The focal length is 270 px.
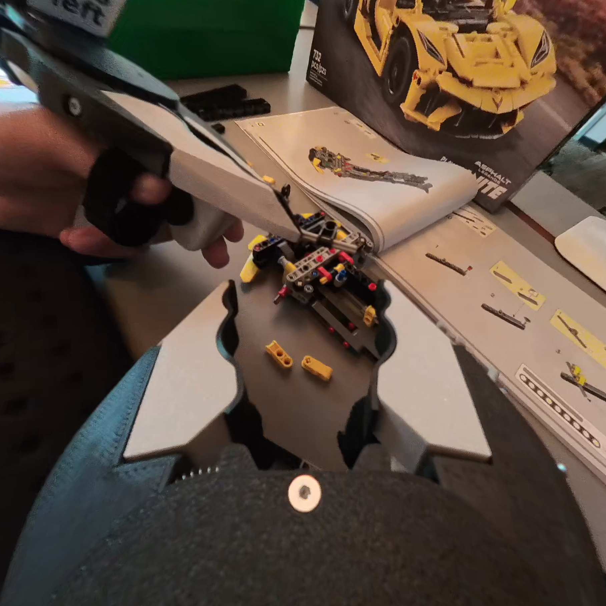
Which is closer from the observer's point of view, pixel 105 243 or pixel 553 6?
pixel 105 243

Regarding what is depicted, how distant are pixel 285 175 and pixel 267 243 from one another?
0.138 metres

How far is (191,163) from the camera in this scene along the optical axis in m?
0.119

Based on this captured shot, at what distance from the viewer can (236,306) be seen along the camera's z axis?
5.18 inches

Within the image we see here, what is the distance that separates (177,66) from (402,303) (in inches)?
18.61

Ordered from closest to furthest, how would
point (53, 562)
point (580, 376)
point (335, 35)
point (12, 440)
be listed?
point (53, 562) → point (12, 440) → point (580, 376) → point (335, 35)

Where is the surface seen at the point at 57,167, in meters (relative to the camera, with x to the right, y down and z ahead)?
(-0.125, -0.069, 0.142)

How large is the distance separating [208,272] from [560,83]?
15.19 inches

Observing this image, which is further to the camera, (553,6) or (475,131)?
(475,131)

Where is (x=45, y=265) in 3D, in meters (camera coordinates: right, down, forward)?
(-0.168, -0.025, 0.181)

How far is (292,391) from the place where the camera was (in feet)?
0.613

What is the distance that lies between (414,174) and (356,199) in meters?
0.103

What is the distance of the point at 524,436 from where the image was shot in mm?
60

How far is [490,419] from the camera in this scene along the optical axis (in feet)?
0.211

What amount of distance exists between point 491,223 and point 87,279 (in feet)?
1.399

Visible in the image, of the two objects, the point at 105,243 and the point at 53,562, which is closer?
the point at 53,562

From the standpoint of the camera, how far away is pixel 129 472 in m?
0.057

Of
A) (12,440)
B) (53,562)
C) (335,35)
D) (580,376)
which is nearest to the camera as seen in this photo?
(53,562)

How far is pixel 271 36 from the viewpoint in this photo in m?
0.416

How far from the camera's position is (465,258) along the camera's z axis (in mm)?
292

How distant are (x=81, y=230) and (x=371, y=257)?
0.228m

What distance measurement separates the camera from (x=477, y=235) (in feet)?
1.043

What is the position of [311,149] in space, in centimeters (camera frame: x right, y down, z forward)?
(1.3, -20.3, 35.9)
